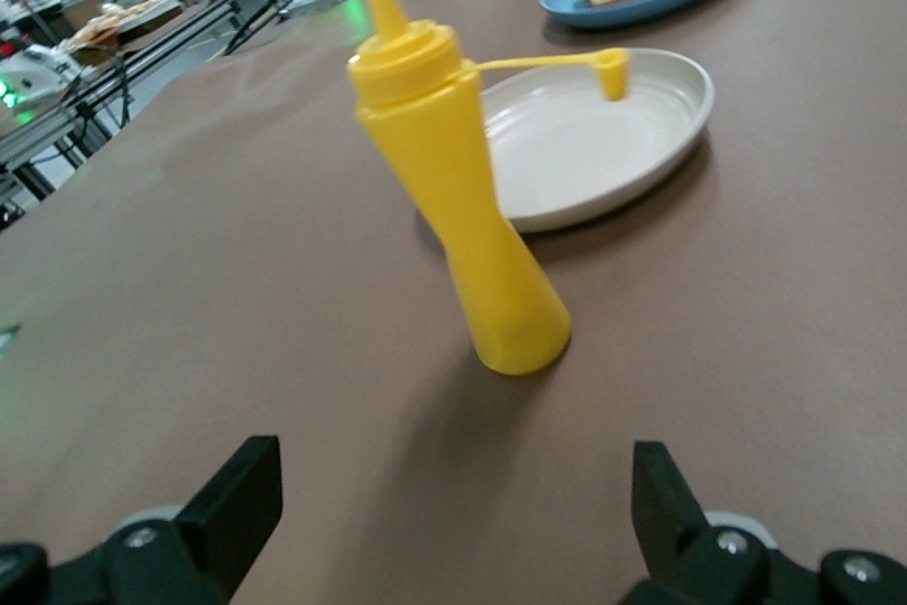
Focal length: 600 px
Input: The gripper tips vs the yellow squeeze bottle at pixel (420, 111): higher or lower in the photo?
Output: Lower.
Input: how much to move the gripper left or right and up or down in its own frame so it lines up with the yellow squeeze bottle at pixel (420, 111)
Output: Left by 0.6 in, up by 3.7 in.
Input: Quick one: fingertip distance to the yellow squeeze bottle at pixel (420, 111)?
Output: About 4.1 in.
